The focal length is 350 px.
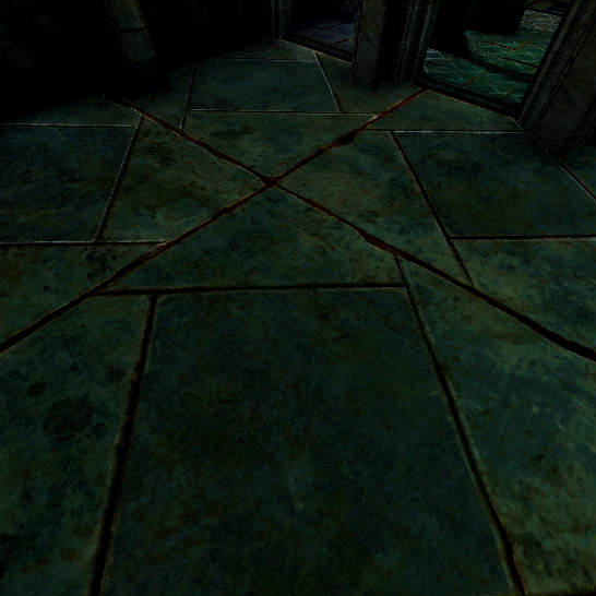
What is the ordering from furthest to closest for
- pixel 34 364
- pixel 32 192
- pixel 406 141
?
1. pixel 406 141
2. pixel 32 192
3. pixel 34 364

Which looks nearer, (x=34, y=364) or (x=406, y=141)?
(x=34, y=364)

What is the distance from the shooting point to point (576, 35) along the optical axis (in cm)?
452

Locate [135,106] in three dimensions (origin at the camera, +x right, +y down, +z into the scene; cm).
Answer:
(-246, -293, 552)

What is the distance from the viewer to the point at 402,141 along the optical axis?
199 inches

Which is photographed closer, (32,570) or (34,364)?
(32,570)

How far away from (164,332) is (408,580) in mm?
2415

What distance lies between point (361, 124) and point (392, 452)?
15.6 ft

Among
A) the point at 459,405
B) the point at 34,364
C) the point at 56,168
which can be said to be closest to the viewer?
the point at 459,405

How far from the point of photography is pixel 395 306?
10.4 feet

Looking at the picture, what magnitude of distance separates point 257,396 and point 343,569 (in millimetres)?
1184

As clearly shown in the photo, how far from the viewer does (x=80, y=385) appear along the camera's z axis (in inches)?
105

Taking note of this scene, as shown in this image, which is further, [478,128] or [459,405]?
[478,128]

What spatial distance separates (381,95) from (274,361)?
5.38m

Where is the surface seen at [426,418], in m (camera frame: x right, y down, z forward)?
(0.95, 0.89, 2.51)

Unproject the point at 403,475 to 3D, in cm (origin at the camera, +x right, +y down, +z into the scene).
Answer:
(70, 118, 227)

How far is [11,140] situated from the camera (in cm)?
482

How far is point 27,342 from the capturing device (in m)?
2.90

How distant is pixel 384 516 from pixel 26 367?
2.81m

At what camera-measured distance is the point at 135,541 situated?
2061mm

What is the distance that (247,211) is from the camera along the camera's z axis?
13.1 ft

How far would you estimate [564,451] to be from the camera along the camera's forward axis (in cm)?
236

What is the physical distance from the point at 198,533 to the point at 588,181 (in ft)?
19.2
